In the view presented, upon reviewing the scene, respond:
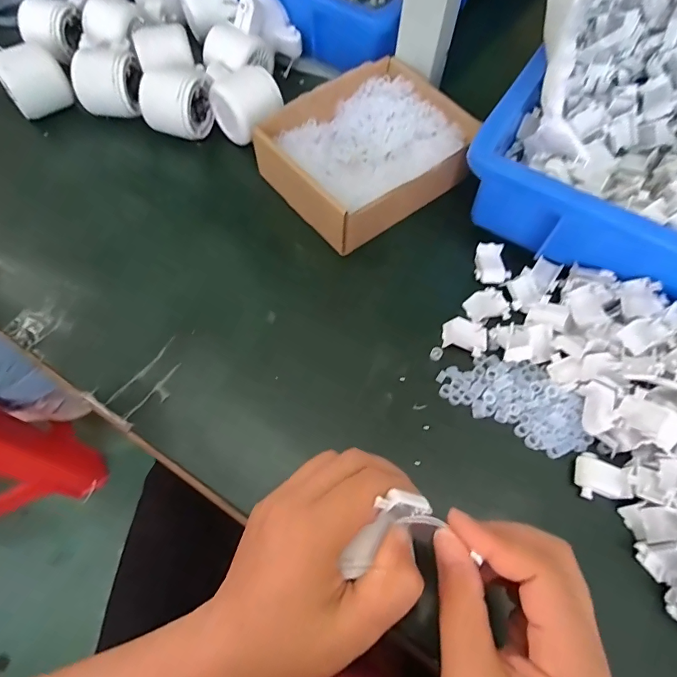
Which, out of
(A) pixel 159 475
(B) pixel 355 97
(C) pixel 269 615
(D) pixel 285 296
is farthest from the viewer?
(A) pixel 159 475

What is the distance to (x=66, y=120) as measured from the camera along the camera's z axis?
1.531ft

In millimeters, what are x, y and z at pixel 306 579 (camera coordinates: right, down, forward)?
(-15, 109, 200)

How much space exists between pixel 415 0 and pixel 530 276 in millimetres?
256

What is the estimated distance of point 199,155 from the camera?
0.453 meters

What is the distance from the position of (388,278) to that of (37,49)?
0.408m

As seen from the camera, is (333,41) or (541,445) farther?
(333,41)

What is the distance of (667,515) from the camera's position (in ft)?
0.912

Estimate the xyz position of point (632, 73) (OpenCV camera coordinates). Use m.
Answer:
(0.263, -0.237, 0.396)

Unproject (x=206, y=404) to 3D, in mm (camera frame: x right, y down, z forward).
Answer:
(-97, 49, 327)

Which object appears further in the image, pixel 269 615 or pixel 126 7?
pixel 126 7

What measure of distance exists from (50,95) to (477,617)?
1.873 ft

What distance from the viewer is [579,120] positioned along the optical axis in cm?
38.4

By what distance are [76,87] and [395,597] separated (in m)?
0.510

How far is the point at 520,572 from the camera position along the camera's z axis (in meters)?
0.192

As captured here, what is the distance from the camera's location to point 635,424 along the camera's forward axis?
0.295 m

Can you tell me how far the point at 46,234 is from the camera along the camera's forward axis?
40.0 cm

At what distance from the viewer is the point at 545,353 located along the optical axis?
0.342 metres

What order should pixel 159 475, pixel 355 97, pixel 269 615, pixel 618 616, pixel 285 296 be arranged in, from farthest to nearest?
pixel 159 475 → pixel 355 97 → pixel 285 296 → pixel 618 616 → pixel 269 615

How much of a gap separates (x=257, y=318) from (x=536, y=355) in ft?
0.723

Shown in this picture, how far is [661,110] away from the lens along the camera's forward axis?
0.373 m

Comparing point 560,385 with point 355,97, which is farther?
point 355,97

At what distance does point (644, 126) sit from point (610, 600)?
0.373 metres
